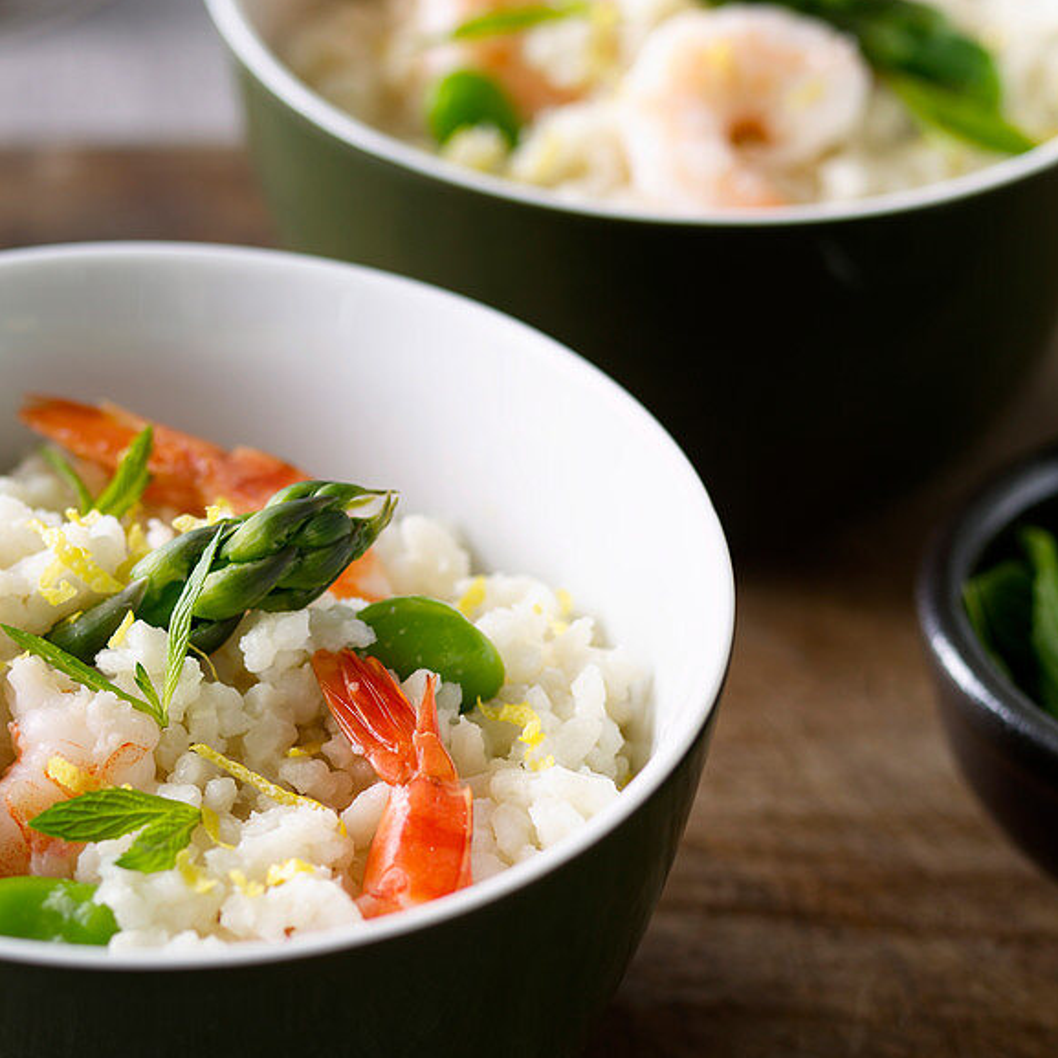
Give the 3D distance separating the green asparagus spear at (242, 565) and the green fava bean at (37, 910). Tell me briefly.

The distance is about 0.055 m.

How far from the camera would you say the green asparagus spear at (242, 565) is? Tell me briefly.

0.415 m.

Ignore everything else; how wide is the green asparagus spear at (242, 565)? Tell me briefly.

0.013 m, roughly.

